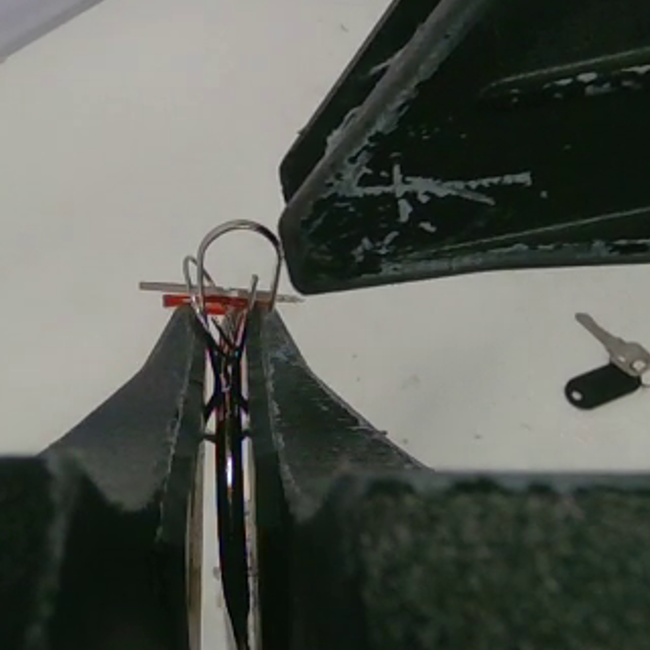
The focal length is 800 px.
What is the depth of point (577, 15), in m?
0.098
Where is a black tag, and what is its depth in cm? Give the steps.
Location: (604, 384)
Edges: (569, 399), (629, 373)
Size in pixels = √((629 - 569)² + (399 - 373)²) = 65 px
Actual size ≈ 4.1 cm
Depth = focal length · actual size / size in pixels = 800 · 4.1 / 65 = 50.5 cm
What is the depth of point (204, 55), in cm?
70.4
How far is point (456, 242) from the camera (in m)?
0.111
